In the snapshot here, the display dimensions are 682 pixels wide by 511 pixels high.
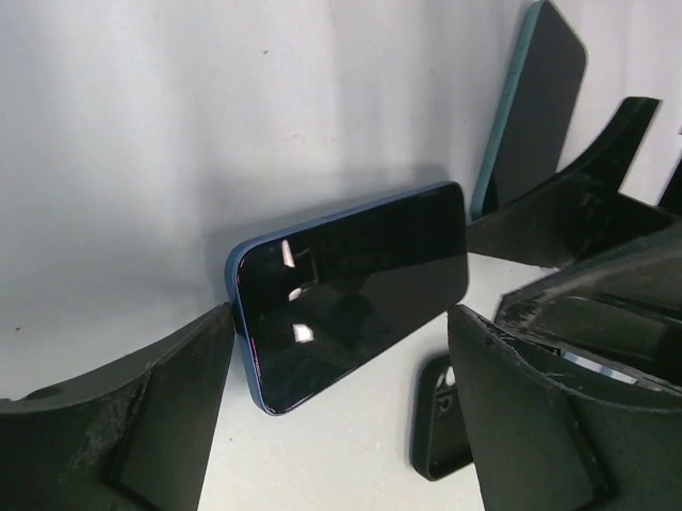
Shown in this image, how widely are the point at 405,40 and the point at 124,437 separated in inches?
7.85

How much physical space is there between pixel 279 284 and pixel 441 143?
12.6 centimetres

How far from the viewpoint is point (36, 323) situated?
12.6 cm

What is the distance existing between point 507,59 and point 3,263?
0.268 meters

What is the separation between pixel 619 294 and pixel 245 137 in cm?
14.9

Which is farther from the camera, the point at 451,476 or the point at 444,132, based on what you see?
the point at 451,476

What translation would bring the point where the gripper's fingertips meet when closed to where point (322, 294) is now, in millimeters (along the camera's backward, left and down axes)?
(-25, 7, -3)

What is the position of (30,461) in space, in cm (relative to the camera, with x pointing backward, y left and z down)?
(-5.6, 4.2, 2.7)

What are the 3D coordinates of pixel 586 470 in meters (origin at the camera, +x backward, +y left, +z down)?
(-0.065, -0.038, 0.033)

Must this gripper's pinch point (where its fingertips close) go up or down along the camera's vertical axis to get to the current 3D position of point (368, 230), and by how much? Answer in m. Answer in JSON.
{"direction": "up", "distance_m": 0.030}

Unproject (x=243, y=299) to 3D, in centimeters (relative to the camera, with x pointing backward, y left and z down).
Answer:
(-15.1, 3.7, 1.5)

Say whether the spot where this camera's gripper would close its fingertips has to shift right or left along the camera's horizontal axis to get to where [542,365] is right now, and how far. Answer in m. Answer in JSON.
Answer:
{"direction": "right", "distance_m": 0.044}

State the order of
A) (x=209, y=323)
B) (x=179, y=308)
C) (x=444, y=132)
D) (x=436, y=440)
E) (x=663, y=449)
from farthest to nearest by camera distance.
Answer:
(x=436, y=440), (x=444, y=132), (x=179, y=308), (x=209, y=323), (x=663, y=449)

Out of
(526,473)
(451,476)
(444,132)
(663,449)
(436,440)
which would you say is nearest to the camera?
(663,449)

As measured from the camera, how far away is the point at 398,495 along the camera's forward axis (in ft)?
0.803

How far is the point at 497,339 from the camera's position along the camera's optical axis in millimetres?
107

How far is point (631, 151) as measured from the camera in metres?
0.223

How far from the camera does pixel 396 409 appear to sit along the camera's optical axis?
233 mm

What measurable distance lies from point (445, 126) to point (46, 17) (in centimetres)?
17.7

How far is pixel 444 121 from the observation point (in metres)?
0.225

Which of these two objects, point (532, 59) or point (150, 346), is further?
point (532, 59)

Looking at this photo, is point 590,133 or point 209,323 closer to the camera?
point 209,323

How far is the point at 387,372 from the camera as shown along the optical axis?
0.224 metres

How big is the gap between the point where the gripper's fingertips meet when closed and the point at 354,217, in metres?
0.048

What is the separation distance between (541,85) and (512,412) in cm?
24.2

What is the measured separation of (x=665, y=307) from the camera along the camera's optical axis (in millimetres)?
147

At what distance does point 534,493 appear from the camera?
0.083 meters
